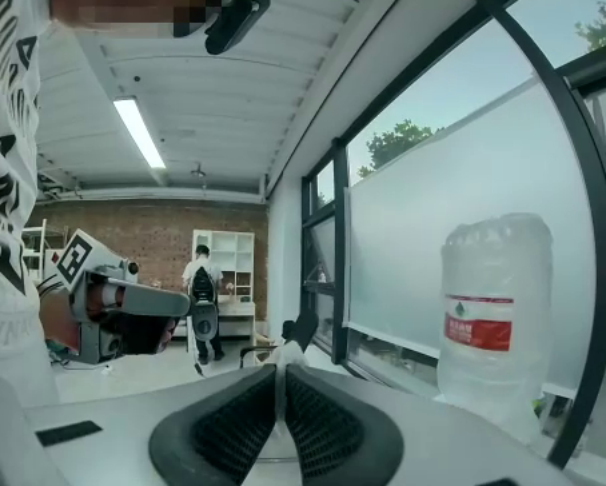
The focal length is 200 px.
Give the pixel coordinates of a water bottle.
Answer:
[495, 311]

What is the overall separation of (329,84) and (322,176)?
123.1cm

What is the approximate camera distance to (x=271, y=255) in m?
3.306

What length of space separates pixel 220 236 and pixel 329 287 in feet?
6.982

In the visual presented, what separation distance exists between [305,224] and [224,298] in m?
1.706

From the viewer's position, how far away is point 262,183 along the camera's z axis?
345.2cm

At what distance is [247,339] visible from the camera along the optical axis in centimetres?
303.5

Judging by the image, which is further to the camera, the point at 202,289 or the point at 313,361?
the point at 202,289

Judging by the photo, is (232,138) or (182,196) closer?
(232,138)

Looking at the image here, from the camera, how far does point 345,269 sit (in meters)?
1.848

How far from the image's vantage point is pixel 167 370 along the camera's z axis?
5.941 feet

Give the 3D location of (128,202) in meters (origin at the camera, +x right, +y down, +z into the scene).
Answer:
(-3.147, -0.841, 2.922)

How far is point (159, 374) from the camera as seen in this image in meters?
1.688

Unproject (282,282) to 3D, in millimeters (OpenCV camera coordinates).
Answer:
(-277, 533, 2676)

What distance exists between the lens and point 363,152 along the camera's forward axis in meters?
1.772

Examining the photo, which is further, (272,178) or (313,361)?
(272,178)

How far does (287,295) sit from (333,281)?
0.848 m

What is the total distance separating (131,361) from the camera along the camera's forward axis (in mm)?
1834
